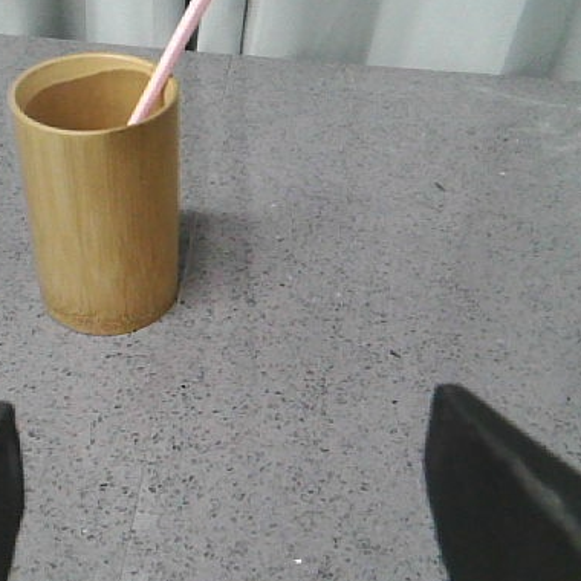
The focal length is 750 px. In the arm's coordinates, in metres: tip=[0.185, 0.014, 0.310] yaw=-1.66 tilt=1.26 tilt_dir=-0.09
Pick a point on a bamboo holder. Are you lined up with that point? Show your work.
Bamboo holder: at (98, 193)
Going straight down, the gripper lands: below the image
Error right in the image: about -0.060 m
Error up in the image: about 0.215 m
Image right, in the arm's axes = (cos(yaw), sin(yaw)) = (cos(-1.66), sin(-1.66)) = (-0.089, -0.996)
Image up, in the arm's axes = (-sin(yaw), cos(yaw)) = (0.996, -0.089)
Move = error right * image right + error up * image up = -0.060 * (-0.089, -0.996) + 0.215 * (0.996, -0.089) = (0.219, 0.041) m
Goal = tip + move = (0.185, 0.014) + (0.219, 0.041) = (0.404, 0.055) m
Length of the move = sqrt(0.219^2 + 0.041^2) = 0.223 m
Lined up (within 0.02 m)? 0.223 >= 0.02, so no
